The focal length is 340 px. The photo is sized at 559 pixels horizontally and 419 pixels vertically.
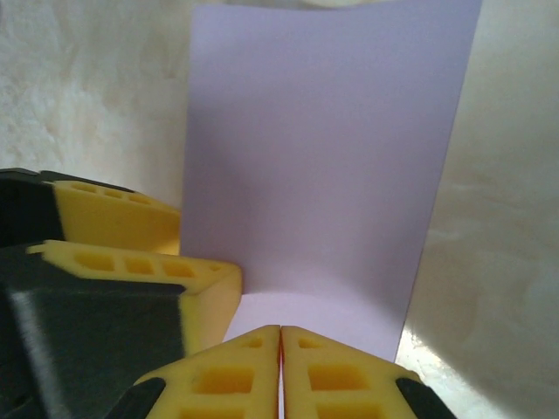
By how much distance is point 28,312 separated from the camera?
7.6 centimetres

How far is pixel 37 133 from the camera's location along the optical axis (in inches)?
12.74

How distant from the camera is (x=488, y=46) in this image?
0.255 ft

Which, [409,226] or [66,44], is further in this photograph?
[66,44]

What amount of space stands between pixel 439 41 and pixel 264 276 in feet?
0.308

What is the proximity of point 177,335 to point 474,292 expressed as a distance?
0.079m

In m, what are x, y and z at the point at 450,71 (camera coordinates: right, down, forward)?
(0.042, -0.035, 0.084)

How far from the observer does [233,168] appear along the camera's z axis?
138mm

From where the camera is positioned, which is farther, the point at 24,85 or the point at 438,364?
the point at 24,85

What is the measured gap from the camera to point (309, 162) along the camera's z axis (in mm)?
114

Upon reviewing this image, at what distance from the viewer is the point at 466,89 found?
82mm

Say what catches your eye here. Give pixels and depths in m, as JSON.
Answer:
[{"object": "paper", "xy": [323, 157], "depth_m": 0.111}]

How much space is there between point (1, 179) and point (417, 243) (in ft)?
0.479

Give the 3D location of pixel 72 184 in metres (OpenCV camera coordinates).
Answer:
(-0.089, -0.012, 0.146)

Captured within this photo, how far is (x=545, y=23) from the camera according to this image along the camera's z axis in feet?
0.232

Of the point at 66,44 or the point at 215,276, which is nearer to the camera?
the point at 215,276

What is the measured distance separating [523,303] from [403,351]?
35 mm

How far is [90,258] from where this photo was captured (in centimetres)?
9.2
